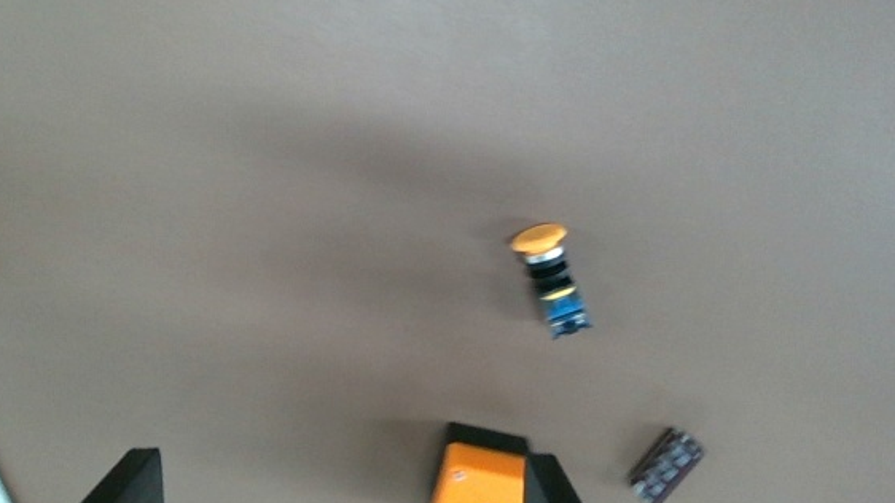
Does the end effector need a leftward or rightward shift to align with the orange cube @ (480, 497)?

Right

in the cam frame, jaws up or down toward the orange cube @ (480, 497)

Down

Advance the TCP 53 cm along its approach direction: would it remain short of the orange cube @ (480, 497)?

Nope

